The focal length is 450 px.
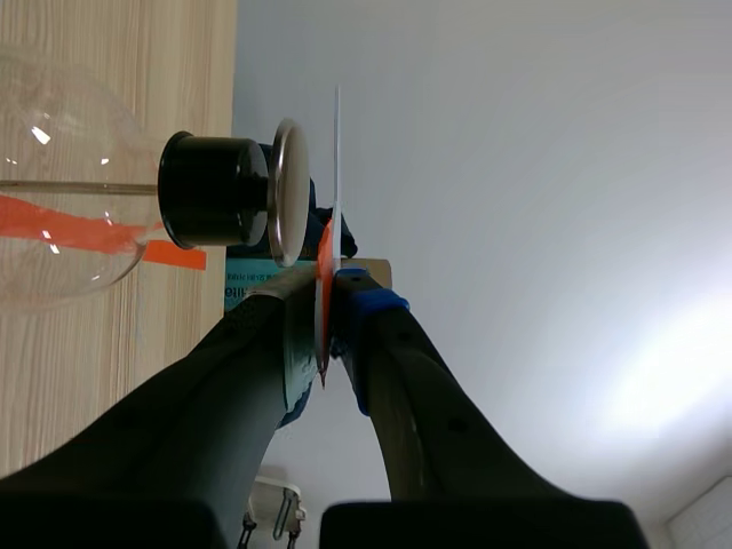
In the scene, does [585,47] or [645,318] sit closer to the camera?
[585,47]

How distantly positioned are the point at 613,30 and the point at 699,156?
1.301ft

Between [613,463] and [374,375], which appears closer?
[374,375]

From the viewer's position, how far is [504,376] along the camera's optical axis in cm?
158.9

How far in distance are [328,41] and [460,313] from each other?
857 mm

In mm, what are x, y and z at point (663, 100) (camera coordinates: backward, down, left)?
(-990, -386, -654)

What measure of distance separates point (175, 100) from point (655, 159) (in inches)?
43.52

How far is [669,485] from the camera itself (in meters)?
2.055

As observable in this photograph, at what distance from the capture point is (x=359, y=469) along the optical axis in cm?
202.7

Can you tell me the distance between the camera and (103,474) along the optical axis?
0.054m

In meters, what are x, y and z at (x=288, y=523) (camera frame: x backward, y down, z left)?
(-2.081, 1.181, 0.395)

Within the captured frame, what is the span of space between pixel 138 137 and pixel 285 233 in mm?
264

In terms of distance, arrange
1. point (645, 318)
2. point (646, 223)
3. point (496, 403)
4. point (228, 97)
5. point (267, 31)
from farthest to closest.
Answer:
point (496, 403)
point (645, 318)
point (646, 223)
point (267, 31)
point (228, 97)

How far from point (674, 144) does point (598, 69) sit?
0.283m

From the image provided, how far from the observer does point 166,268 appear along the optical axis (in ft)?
1.298

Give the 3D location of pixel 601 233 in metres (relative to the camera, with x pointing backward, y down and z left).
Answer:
(-1.203, -0.103, -0.618)

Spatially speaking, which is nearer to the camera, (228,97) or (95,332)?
(95,332)

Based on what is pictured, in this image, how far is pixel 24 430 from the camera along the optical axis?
24.3 cm

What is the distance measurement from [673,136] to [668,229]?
0.266 meters

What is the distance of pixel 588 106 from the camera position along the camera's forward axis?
1.004 m

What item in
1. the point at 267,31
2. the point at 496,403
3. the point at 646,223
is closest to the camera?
the point at 267,31

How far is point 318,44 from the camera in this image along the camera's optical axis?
932 millimetres

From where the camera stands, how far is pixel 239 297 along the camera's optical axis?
59.6 centimetres
